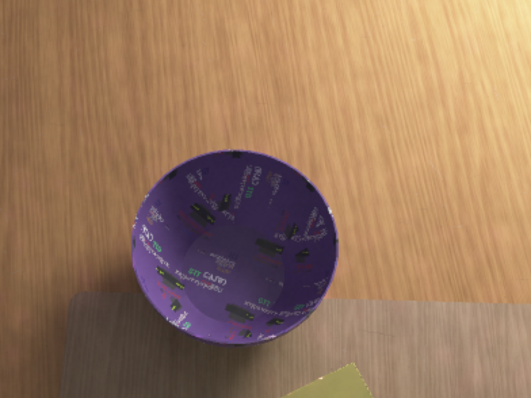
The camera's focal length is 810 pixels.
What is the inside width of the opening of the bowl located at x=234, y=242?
147 mm
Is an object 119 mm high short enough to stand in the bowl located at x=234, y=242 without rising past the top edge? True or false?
false
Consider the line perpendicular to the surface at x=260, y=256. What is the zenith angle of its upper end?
0 degrees
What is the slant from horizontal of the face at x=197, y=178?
73 degrees
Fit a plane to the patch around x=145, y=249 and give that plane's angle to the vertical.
20 degrees
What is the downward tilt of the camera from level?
66 degrees
